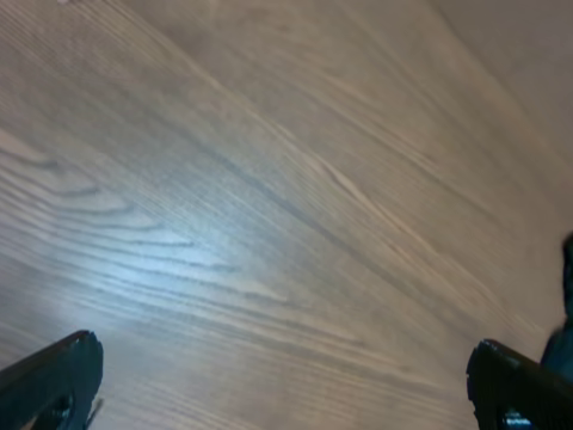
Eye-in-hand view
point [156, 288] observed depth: 33.8 cm
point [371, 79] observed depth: 51.9 cm
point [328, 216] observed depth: 44.4 cm
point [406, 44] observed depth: 57.0 cm
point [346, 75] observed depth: 49.6 cm
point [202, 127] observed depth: 38.4 cm
